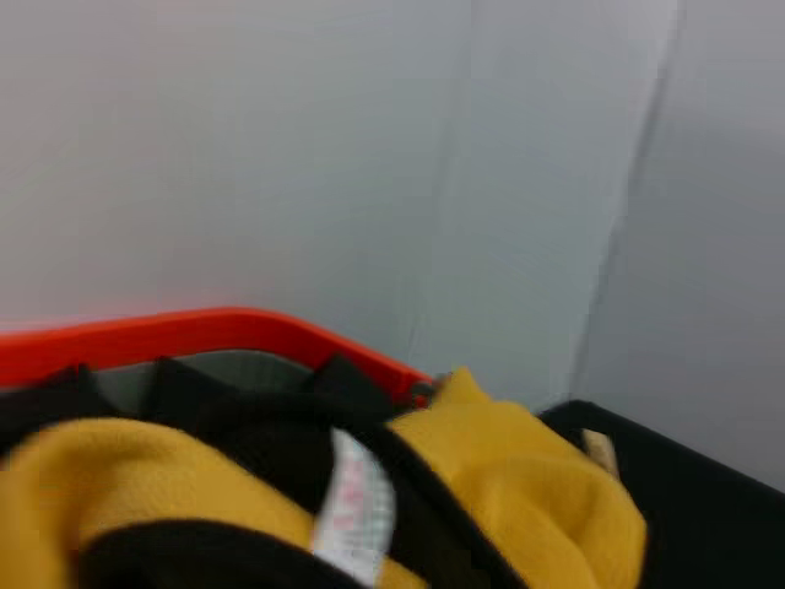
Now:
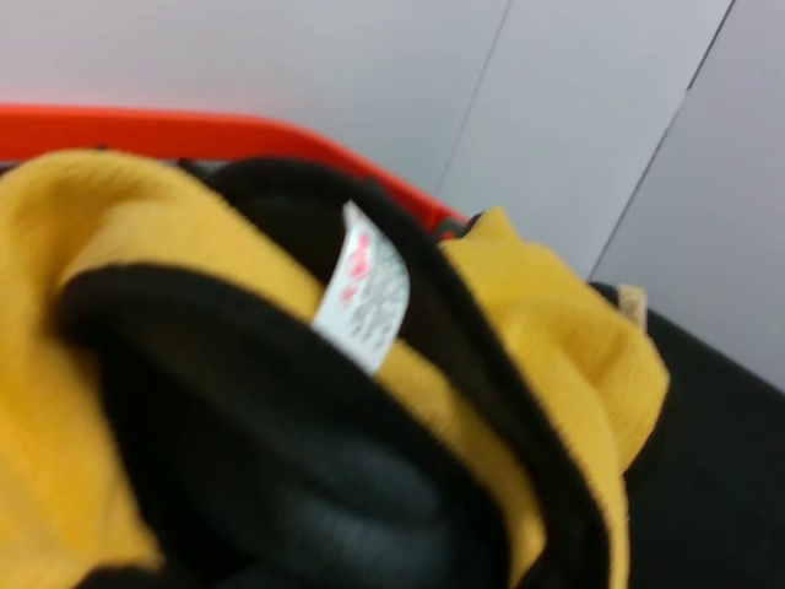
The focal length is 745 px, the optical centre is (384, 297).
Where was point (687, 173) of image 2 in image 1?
[640, 291]
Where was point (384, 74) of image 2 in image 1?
[344, 249]
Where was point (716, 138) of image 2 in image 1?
[661, 256]
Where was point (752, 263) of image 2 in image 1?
[717, 369]
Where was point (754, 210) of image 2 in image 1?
[709, 319]
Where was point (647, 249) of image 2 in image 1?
[616, 366]
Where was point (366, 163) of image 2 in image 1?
[336, 336]
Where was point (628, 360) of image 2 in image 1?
[604, 511]
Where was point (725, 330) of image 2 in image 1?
[705, 437]
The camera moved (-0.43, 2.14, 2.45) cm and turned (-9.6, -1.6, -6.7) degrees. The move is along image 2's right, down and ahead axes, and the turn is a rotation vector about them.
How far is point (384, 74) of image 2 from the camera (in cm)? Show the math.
Same point in image 1: (344, 249)
Lens distortion: small
With the camera's turn undone = (344, 249) rotated by (9.6, 1.6, 6.7) degrees = (378, 118)
Disparity in y = 118 - 74 = 44 px
Pixels from centre = 118 - 297 = -179 px
Depth = (focal length × move down - pixels from centre × move ahead) / disparity = (745 × 2.14 - (-179) × 2.45) / 44 = (1594.3 - (-438.55)) / 44 = 2032.85 / 44 = 46.2 cm
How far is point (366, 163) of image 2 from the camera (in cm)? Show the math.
Same point in image 1: (336, 336)
Lens distortion: small
With the camera's turn undone = (336, 336) rotated by (9.6, 1.6, 6.7) degrees = (360, 206)
Disparity in y = 206 - 163 = 43 px
Pixels from centre = 206 - 297 = -91 px
Depth = (focal length × move down - pixels from centre × move ahead) / disparity = (745 × 2.14 - (-91) × 2.45) / 43 = (1594.3 - (-222.95)) / 43 = 1817.25 / 43 = 42.3 cm
